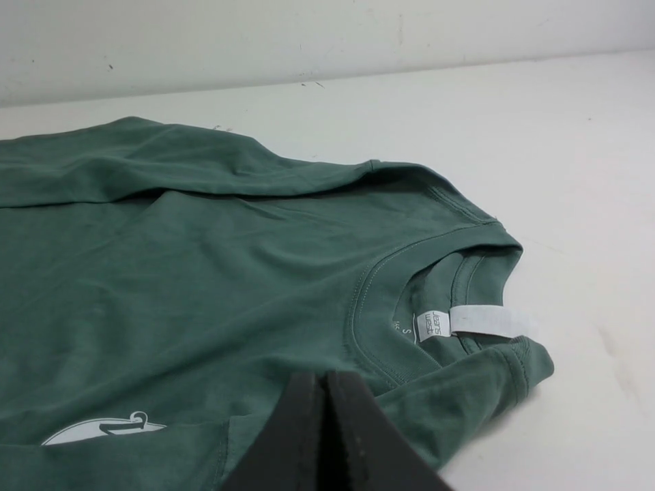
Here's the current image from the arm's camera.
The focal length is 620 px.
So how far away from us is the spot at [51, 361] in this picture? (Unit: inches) 13.6 inches.
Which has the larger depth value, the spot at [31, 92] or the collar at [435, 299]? The spot at [31, 92].
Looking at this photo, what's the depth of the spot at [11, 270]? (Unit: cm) 42.9 centimeters.
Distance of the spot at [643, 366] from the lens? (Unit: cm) 32.5 centimeters.
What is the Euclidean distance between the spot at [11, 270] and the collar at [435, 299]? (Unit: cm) 29.3 centimeters.
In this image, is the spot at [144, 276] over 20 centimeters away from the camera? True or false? True.
